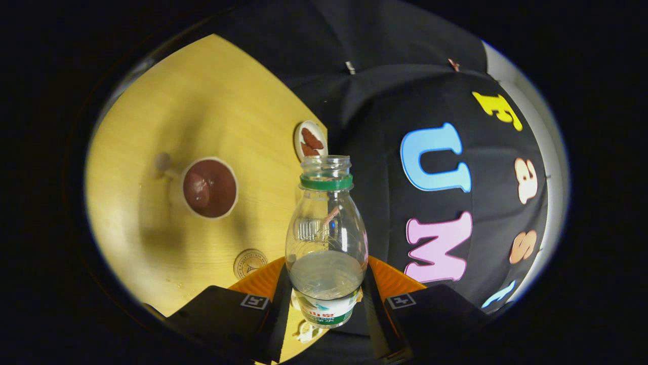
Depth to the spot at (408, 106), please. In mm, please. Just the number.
657
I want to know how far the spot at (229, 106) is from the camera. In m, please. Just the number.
0.282
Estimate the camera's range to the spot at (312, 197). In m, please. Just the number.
0.093
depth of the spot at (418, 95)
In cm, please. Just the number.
64.0
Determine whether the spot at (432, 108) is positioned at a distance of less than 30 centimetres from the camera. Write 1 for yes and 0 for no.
0
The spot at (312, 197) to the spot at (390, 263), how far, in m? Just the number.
0.641
